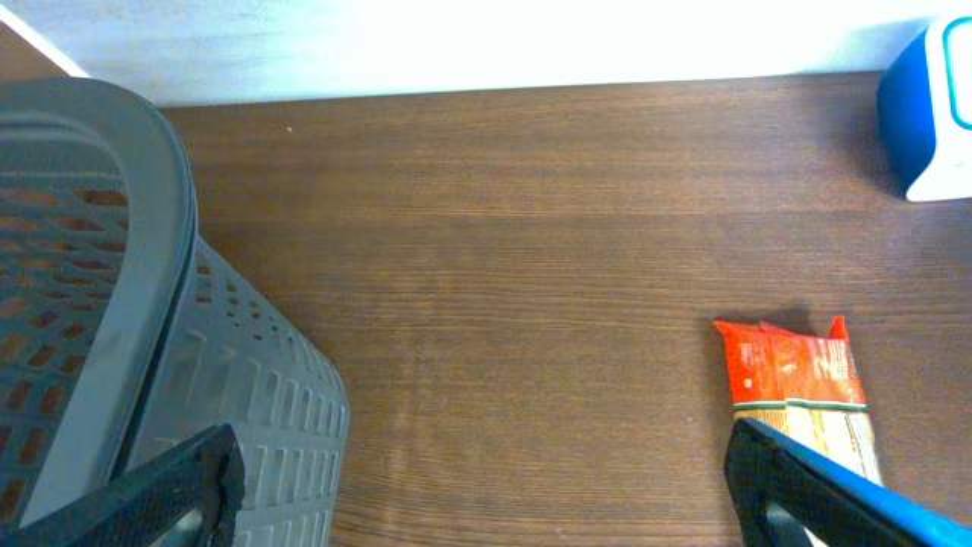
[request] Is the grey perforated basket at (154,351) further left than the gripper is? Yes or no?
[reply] yes
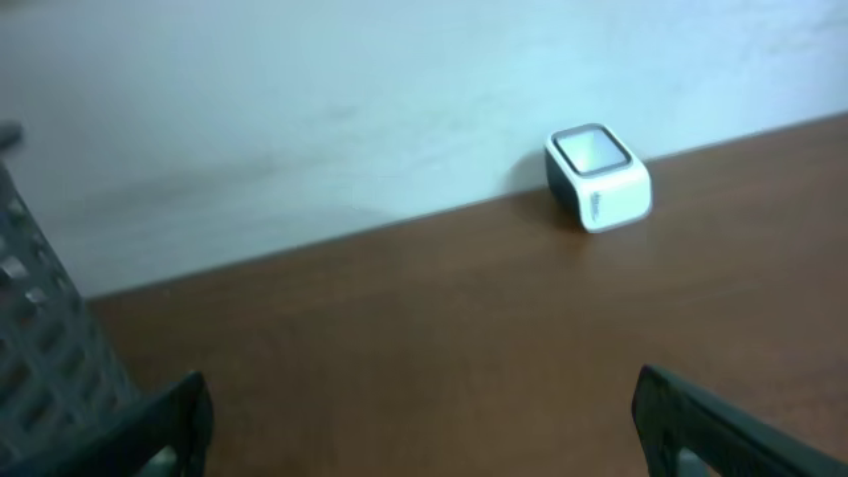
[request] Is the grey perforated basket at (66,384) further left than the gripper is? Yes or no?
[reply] yes
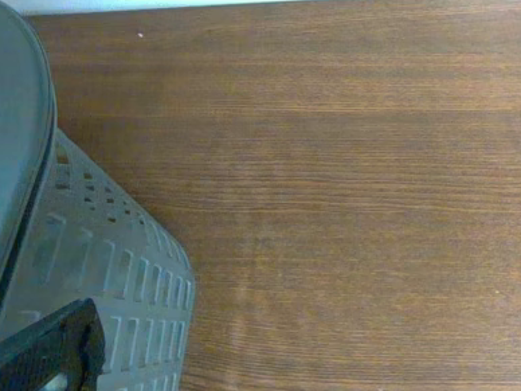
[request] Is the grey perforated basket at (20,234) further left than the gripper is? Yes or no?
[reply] yes
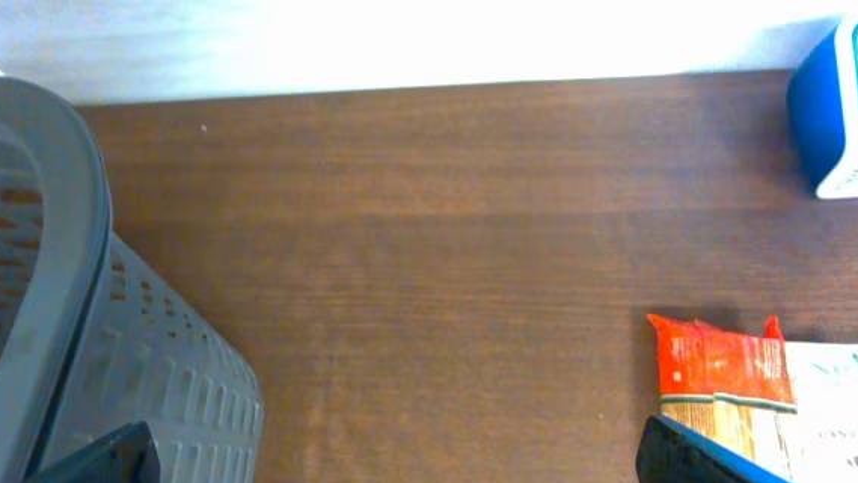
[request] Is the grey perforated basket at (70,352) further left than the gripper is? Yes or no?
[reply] yes
